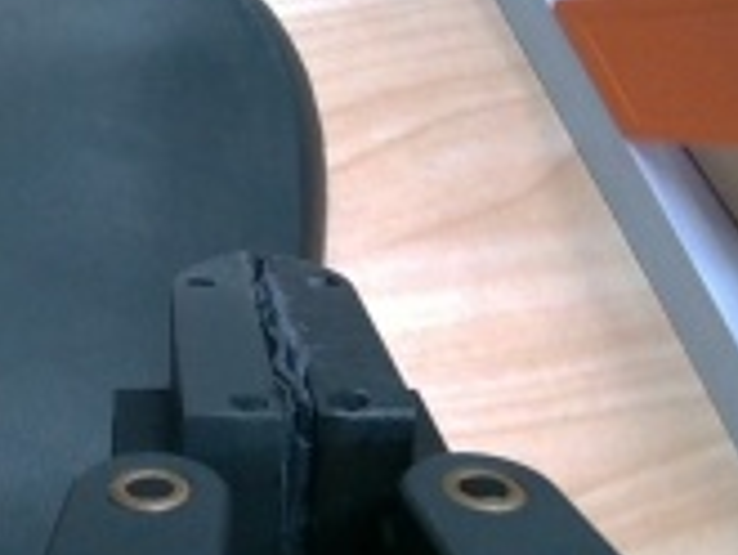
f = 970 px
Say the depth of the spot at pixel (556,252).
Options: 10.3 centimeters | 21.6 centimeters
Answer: 21.6 centimeters
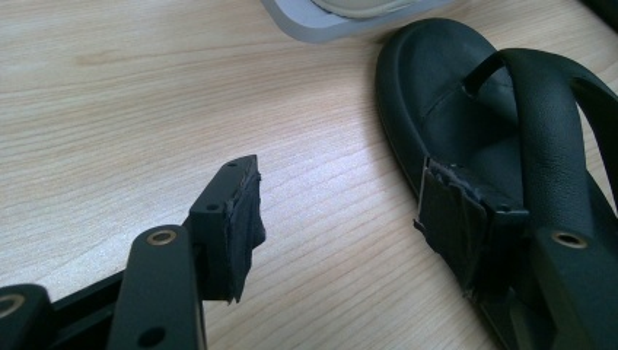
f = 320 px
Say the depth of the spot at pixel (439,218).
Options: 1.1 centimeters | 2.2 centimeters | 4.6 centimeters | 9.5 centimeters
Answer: 9.5 centimeters
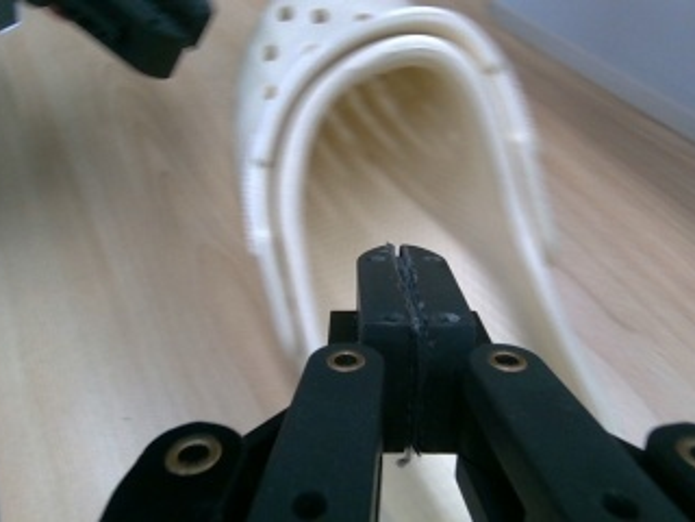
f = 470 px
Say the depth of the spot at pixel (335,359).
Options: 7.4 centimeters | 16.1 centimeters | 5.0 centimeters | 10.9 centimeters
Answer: 7.4 centimeters
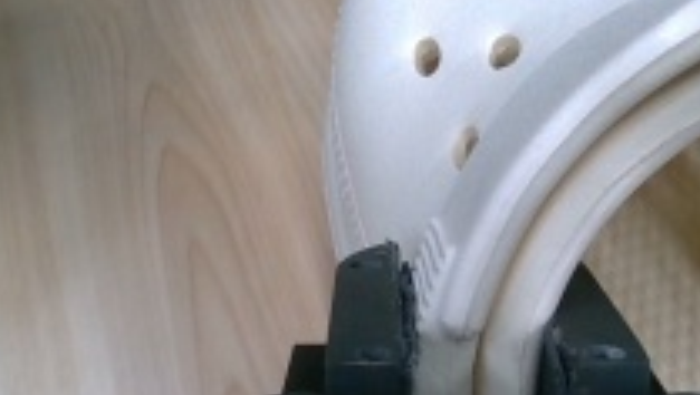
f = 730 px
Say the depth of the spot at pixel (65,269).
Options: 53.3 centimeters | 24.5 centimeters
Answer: 24.5 centimeters
